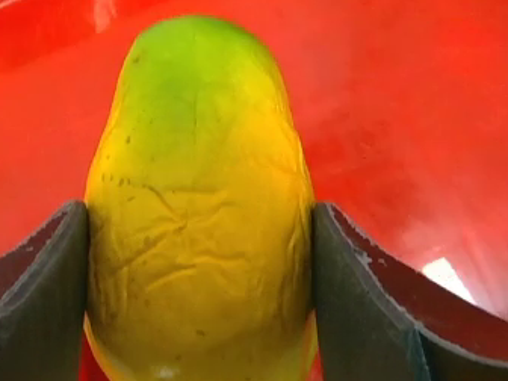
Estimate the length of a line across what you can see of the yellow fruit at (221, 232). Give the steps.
Actual span ≈ 4.8 cm
Edges: (91, 232), (309, 232)
Span in the image = 309 - 91 = 218 px
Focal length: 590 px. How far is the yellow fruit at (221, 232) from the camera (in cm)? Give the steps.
Distance = focal length * actual span / span in the image = 590 * 4.8 / 218 = 13.0 cm
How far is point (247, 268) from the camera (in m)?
0.12
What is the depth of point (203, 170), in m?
0.12
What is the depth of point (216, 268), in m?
0.12
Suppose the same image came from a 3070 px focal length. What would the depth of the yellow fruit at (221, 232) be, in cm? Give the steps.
Distance = focal length * actual span / span in the image = 3070 * 4.8 / 218 = 67.6 cm
